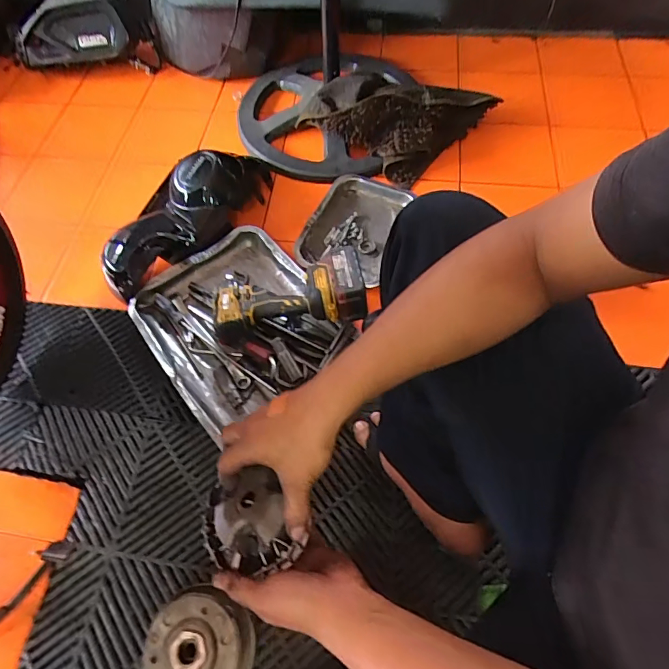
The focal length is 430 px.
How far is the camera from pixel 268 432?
14.47 inches

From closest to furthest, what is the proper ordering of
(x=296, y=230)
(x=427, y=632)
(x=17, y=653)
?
(x=427, y=632) → (x=17, y=653) → (x=296, y=230)

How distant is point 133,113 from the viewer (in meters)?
1.175

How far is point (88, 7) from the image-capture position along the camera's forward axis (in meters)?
1.077

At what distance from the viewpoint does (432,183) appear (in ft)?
3.177

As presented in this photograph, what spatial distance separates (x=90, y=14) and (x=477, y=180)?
107.7 centimetres

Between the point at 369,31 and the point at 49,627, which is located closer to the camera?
the point at 49,627

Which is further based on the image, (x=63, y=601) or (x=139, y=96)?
(x=139, y=96)

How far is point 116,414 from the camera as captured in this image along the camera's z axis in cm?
70.0

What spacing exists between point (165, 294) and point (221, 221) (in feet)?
0.594

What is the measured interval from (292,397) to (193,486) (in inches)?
15.13

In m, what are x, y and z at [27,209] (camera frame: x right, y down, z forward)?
(-0.766, -0.311, 1.025)

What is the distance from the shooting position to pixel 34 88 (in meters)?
1.237

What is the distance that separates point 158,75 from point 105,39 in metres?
0.158

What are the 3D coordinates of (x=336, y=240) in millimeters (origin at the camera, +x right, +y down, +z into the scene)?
(0, -191, 886)

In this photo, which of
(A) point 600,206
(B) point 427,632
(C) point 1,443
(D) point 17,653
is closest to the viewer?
(A) point 600,206

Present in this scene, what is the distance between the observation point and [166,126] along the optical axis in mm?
1197

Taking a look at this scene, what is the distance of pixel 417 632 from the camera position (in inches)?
12.97

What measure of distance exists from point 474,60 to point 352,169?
20.06 inches

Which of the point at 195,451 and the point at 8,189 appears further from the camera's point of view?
the point at 8,189

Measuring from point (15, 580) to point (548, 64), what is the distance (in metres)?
1.502

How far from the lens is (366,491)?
2.172 feet

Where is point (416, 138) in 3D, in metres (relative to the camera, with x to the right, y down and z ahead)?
(0.167, -0.408, 0.929)
